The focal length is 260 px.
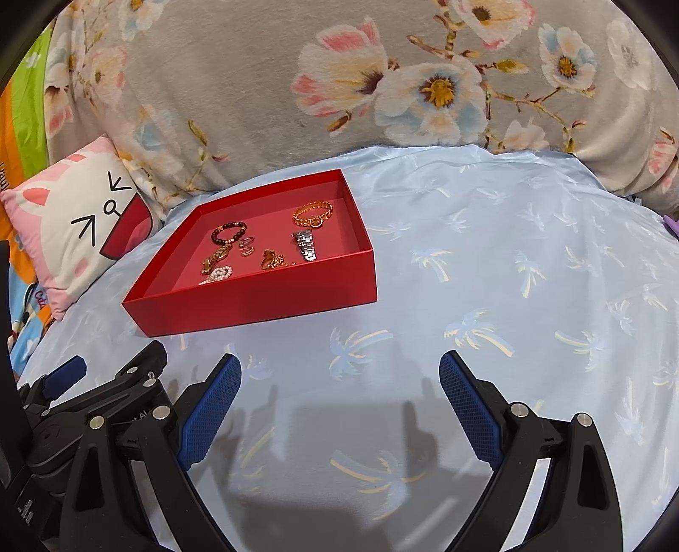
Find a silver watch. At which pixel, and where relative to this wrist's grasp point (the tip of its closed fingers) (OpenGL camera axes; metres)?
(307, 246), offset (-0.037, 0.078, -0.145)

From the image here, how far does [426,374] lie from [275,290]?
12.3 centimetres

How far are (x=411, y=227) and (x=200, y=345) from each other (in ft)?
0.841

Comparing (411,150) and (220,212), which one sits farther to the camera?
(411,150)

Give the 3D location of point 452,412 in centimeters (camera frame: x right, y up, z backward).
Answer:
(6.4, -7.4, -13.1)

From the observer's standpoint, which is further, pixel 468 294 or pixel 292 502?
pixel 468 294

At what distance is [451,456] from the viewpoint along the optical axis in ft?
0.361

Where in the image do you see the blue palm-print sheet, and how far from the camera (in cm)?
(509, 276), 20.4 cm

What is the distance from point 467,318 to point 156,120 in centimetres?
64.8

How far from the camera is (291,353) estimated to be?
18.5 cm

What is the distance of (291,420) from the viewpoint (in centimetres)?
14.4

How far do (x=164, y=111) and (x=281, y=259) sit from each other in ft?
1.496

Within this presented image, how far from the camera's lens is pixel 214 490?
0.106 metres

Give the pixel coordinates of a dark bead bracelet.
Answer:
(228, 232)

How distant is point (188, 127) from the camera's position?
1.317 feet

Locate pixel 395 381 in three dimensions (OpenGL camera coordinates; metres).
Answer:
(0.034, -0.060, -0.155)

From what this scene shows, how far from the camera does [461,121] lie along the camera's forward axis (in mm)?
397

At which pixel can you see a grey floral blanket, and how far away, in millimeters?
(340, 85), 364 millimeters

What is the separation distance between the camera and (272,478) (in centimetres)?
11.4

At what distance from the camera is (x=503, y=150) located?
0.428 m

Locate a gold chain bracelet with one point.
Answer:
(313, 213)

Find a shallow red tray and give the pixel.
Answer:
[255,304]

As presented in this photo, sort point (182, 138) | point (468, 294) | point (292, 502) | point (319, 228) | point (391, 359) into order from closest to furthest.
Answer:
point (292, 502), point (391, 359), point (468, 294), point (319, 228), point (182, 138)
